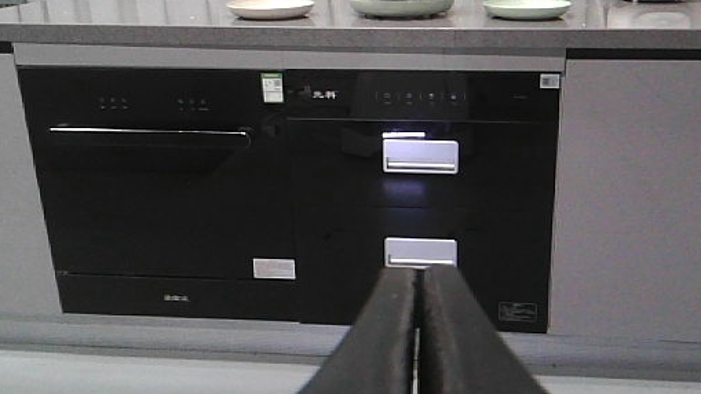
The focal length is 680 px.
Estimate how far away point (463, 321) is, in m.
0.096
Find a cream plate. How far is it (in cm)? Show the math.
Location: (251, 8)
Opposite edges: (229, 8), (310, 8)
Apparent span = 310 − 229 = 81 px
True span ≈ 17.7 cm
Distance from the camera = focal length × true span / apparent span = 680 × 17.7 / 81 = 148.6 cm
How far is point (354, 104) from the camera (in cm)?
146.1
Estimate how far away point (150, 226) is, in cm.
159.7
